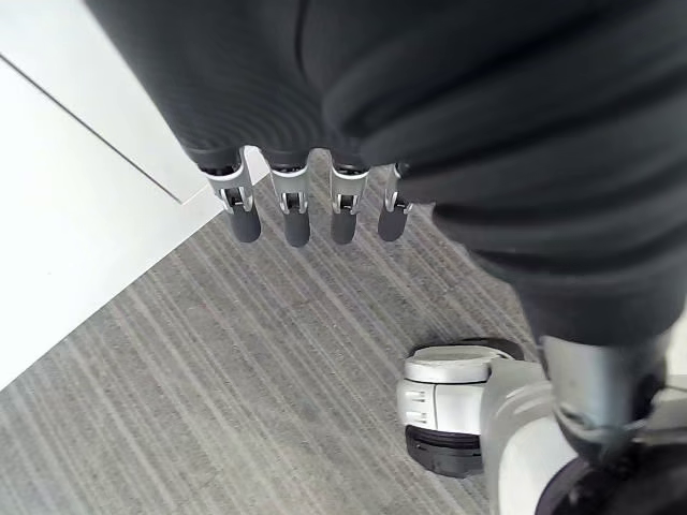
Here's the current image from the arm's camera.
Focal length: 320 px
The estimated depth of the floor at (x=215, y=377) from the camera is 24.0 inches.
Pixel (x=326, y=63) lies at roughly 2.5 inches from the camera.
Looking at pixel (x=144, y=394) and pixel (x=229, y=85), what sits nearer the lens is pixel (x=229, y=85).
